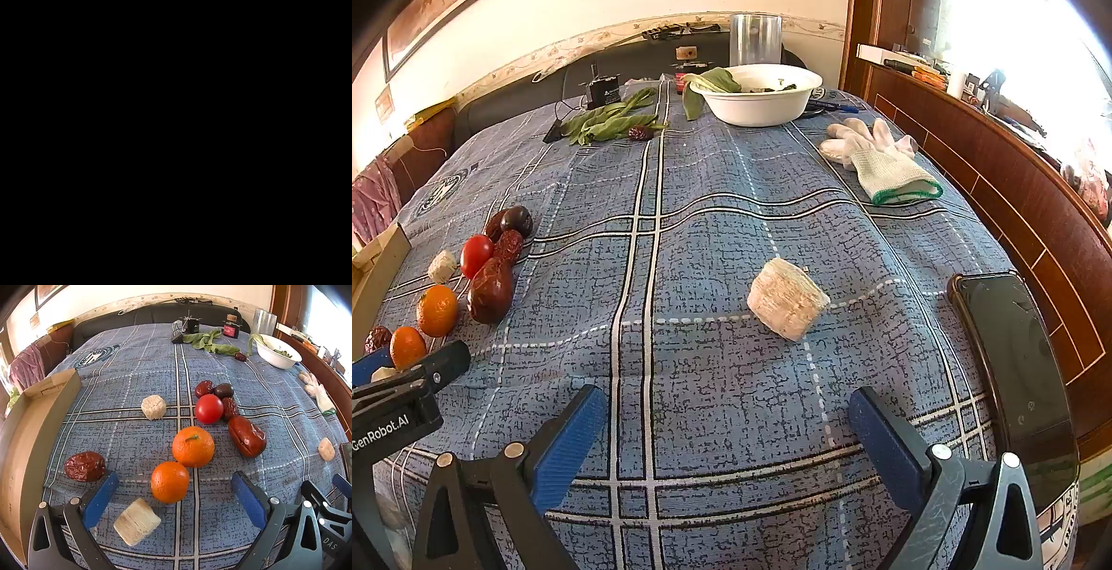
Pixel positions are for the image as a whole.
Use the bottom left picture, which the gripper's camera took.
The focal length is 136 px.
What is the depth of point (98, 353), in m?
0.28
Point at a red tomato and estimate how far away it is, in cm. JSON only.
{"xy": [208, 408], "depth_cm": 13.0}
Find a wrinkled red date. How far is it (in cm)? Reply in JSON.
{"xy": [85, 466], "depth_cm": 9.4}
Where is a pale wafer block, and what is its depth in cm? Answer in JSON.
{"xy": [137, 522], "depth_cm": 6.8}
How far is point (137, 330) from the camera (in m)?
0.40
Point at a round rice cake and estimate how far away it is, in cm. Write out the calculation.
Pixel: (153, 407)
Endpoints: (143, 412), (165, 402)
Size in the image = sqrt((165 - 143)**2 + (412 - 402)**2) = 24 px
Real size ~ 2.6 cm
Distance = focal length * real size / size in the image = 136 * 2.6 / 24 = 14.7 cm
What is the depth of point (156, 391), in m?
0.17
